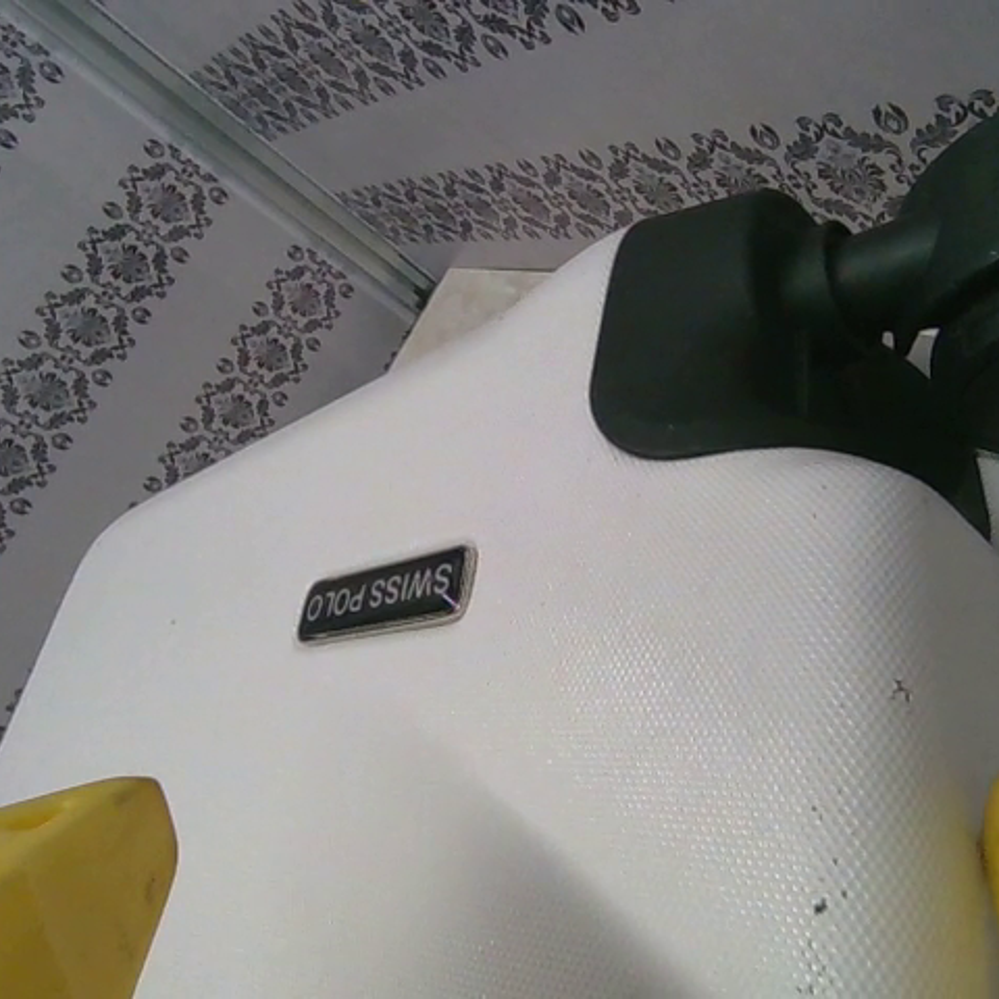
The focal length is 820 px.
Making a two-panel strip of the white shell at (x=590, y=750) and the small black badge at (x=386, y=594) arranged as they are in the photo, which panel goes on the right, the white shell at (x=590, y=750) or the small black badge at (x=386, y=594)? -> the white shell
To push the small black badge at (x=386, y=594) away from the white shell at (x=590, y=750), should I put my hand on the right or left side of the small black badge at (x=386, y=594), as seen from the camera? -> right
